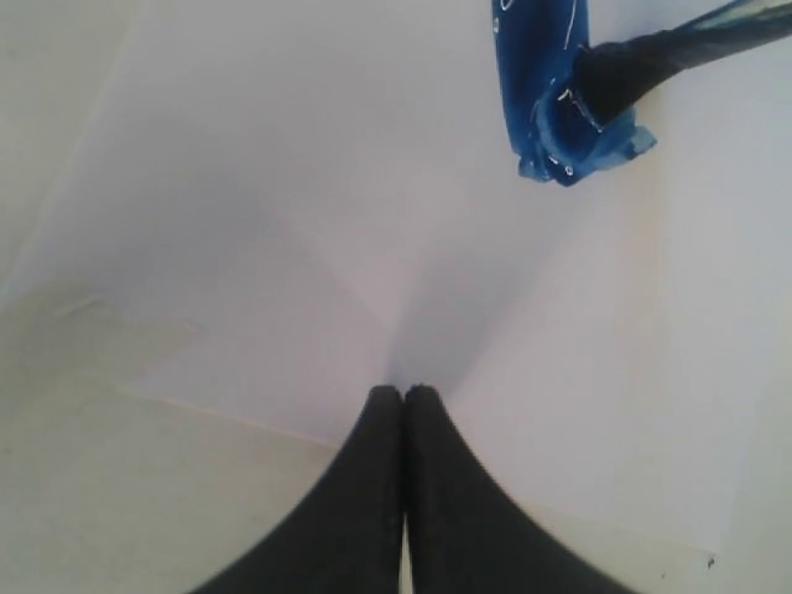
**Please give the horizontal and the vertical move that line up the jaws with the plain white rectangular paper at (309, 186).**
The sideways and vertical offset from the gripper's axis to the plain white rectangular paper at (309, 186) is 1.8 centimetres left and 4.5 centimetres up.

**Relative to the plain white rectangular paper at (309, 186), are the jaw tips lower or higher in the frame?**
The jaw tips are lower in the frame.

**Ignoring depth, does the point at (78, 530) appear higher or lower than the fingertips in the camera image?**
The point at (78, 530) is lower in the camera image.

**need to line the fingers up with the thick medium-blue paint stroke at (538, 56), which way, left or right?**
For alignment with the thick medium-blue paint stroke at (538, 56), the direction of travel is right.

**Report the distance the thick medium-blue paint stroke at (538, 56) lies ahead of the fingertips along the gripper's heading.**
The fingertips would draw even with the thick medium-blue paint stroke at (538, 56) after a forward move of 5.6 centimetres.

